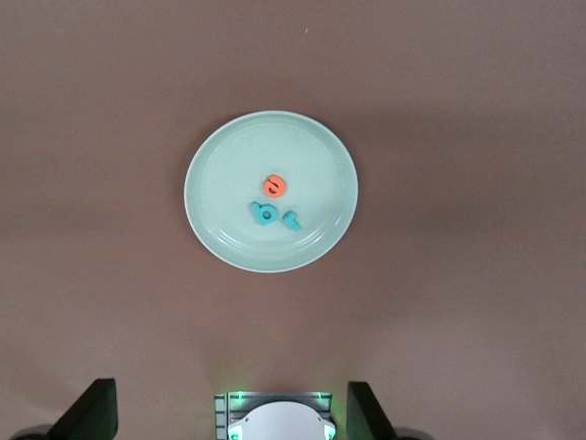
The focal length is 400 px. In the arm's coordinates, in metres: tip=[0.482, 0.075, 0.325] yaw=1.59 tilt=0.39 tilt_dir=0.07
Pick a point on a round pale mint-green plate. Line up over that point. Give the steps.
Round pale mint-green plate: at (260, 145)
Where the gripper would land: (242, 161)
Offset right in the picture ≈ 0.021 m
Offset up in the picture ≈ 0.019 m
Picture right, in the arm's axes = (cos(yaw), sin(yaw)) = (cos(1.59), sin(1.59)) = (-0.019, 1.000)
Picture up, in the arm's axes = (-sin(yaw), cos(yaw)) = (-1.000, -0.019)
Move = offset right × picture right + offset up × picture up = 0.021 × (-0.019, 1.000) + 0.019 × (-1.000, -0.019) = (-0.019, 0.021) m
New position = tip + move = (0.482, 0.075) + (-0.019, 0.021) = (0.463, 0.096) m
Length of the move = √((-0.019)² + 0.021²) = 0.028 m
Lined up before moving (within 0.02 m)? 0.028 ≥ 0.02, so no
